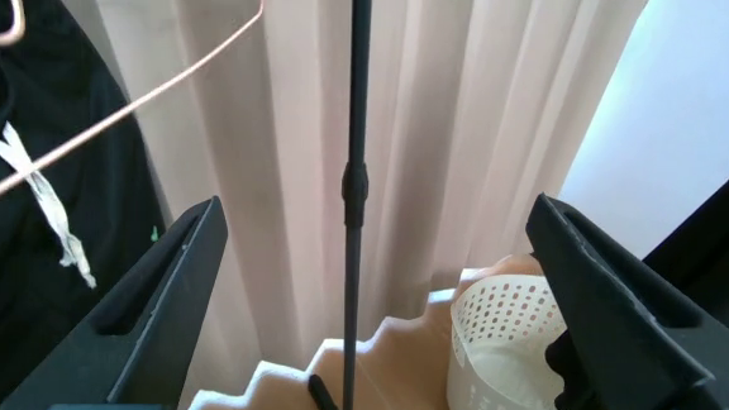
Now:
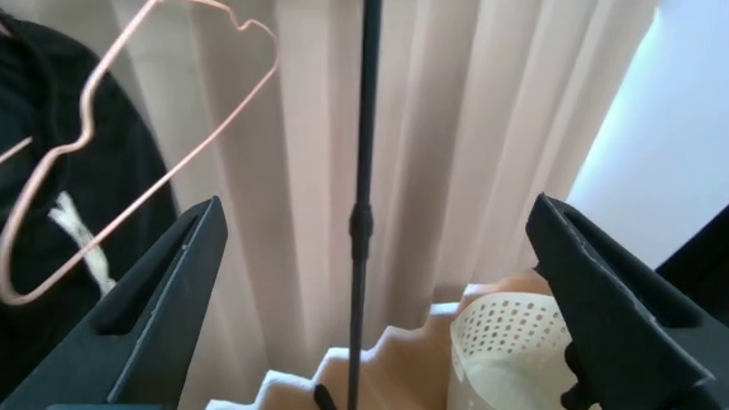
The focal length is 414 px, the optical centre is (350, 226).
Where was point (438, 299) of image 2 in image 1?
[436, 286]
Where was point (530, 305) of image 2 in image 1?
[532, 288]
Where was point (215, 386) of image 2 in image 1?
[203, 376]
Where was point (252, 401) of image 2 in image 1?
[242, 393]
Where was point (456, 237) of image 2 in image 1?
[453, 219]
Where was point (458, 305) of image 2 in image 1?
[456, 290]
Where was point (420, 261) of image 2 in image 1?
[417, 244]
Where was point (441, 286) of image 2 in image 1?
[438, 273]
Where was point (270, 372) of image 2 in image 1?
[262, 363]
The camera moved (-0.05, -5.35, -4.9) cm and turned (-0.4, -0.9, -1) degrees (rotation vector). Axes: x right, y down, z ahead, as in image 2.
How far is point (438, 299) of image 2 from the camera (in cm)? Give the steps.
In image 1: (436, 286)
Lens distortion: small
With the camera's turn undone = (436, 286) rotated by (0.4, 0.9, 1) degrees = (442, 285)
Shift in y = 285 - 299 = -14 px
Pixels from centre = 285 - 226 = 59 px
Depth = (focal length * move down - pixels from centre * move ahead) / shift = (414 * (-5.35) - 59 * (-4.9)) / (-14) = (-2214.9 - (-289.1)) / (-14) = -1925.8 / (-14) = 137.6 cm
